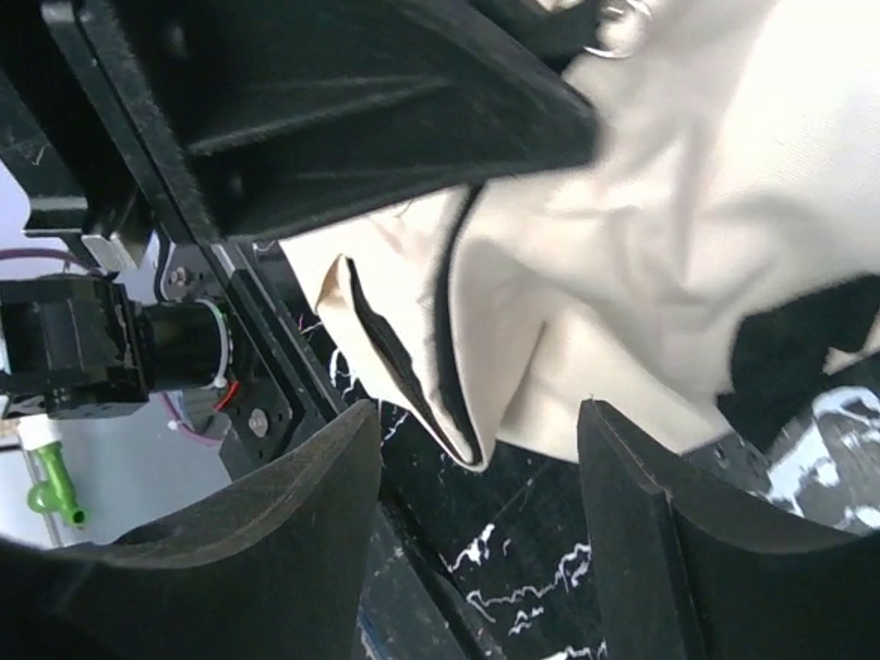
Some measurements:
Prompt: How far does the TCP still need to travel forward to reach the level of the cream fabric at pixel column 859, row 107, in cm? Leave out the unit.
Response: 4.9

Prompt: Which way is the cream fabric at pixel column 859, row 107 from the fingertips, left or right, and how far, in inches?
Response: right 3.7

